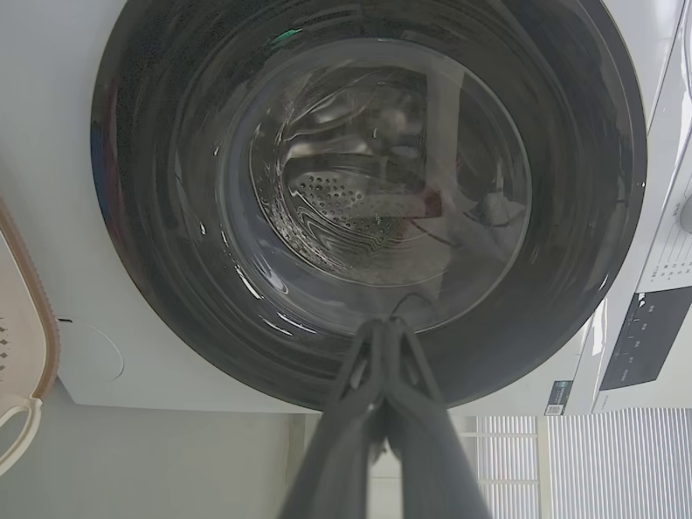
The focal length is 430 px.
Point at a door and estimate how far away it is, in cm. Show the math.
Pixel: (589, 218)
Endpoints: (100, 204), (641, 204)
Size in pixels = 641 - 100 = 541 px
Real size ≈ 48.9 cm
Depth = focal length × real size / size in pixels = 430 × 48.9 / 541 = 38.9 cm
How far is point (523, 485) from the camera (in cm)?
212.4
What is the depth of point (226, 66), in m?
0.342
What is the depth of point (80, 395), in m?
0.597
